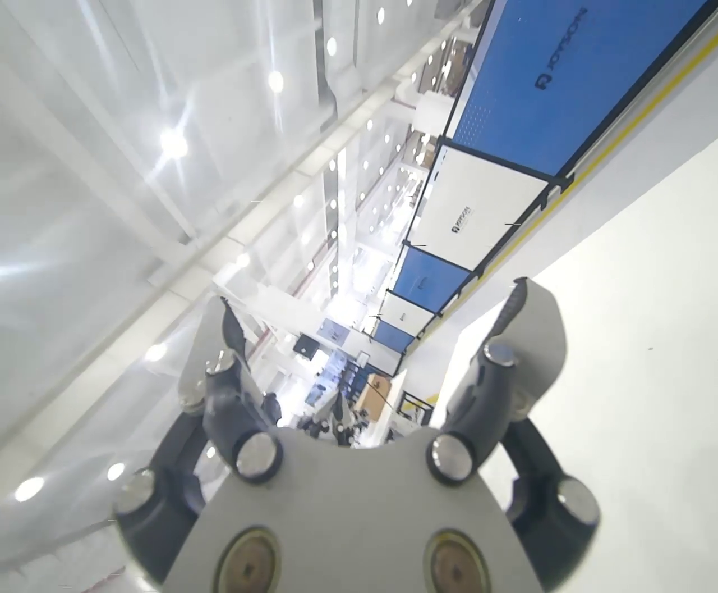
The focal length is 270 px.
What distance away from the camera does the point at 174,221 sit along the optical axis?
328.5 centimetres

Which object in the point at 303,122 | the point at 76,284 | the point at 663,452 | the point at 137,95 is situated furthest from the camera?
the point at 303,122

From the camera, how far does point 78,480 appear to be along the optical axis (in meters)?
3.321

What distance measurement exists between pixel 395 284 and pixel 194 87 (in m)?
3.472

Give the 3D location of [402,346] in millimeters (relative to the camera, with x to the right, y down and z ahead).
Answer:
(865, 1416, 5628)

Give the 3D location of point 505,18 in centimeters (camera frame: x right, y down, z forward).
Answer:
(81.3, -152.5, 146.9)

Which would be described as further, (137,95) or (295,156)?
(295,156)

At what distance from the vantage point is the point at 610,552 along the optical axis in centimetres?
19.0

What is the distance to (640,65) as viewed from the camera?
4.484 feet

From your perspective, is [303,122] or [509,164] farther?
[303,122]

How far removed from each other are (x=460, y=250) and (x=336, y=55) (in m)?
3.575

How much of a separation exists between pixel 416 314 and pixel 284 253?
2.892 meters

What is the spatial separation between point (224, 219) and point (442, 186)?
10.413 feet

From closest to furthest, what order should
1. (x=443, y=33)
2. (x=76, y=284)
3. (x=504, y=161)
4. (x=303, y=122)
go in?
1. (x=504, y=161)
2. (x=76, y=284)
3. (x=303, y=122)
4. (x=443, y=33)

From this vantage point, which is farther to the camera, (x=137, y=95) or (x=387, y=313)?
(x=387, y=313)

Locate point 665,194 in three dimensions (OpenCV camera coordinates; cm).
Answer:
(34.7, -10.0, 29.3)

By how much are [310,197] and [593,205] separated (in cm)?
456.4

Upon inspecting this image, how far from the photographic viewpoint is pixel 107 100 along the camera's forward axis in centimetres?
225.1

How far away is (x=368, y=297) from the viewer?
20.527ft

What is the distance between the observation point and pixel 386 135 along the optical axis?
5.567 m

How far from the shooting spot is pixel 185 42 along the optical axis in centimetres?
248.5

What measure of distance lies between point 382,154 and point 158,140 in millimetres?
4266

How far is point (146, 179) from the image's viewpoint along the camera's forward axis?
274.5 centimetres
